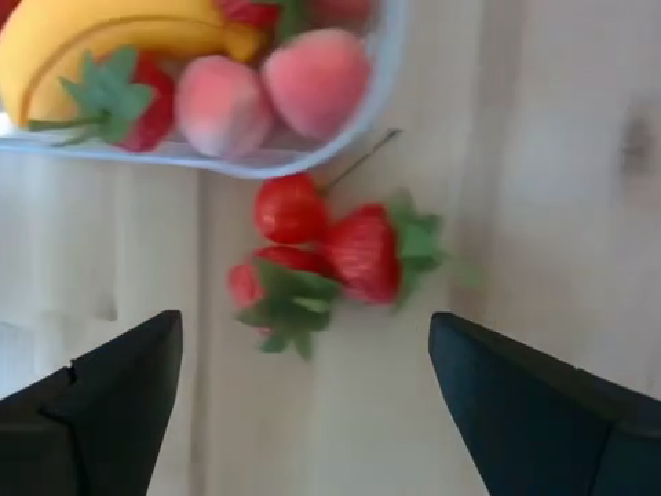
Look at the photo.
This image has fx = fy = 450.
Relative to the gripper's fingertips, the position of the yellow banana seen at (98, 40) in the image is higher.
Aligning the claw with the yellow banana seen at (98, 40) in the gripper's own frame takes 6.4 cm to the left and 7.1 cm up.
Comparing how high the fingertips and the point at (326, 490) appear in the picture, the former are higher.
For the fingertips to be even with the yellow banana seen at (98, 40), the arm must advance 6.0 cm.
